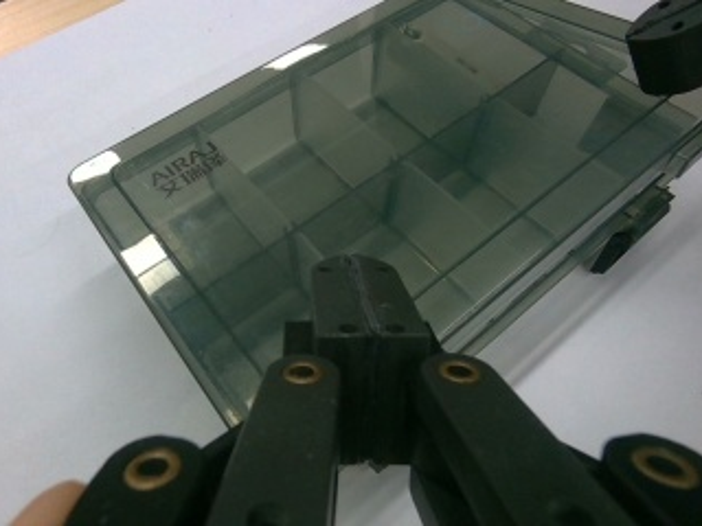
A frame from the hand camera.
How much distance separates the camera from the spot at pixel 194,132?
18.0 centimetres
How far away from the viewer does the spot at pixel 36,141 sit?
22.9 centimetres
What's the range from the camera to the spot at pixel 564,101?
21.4 centimetres
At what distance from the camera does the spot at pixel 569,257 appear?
16.3 centimetres
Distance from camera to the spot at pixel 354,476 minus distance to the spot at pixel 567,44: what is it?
-4.9 centimetres
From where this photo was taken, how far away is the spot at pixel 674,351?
18.7 centimetres
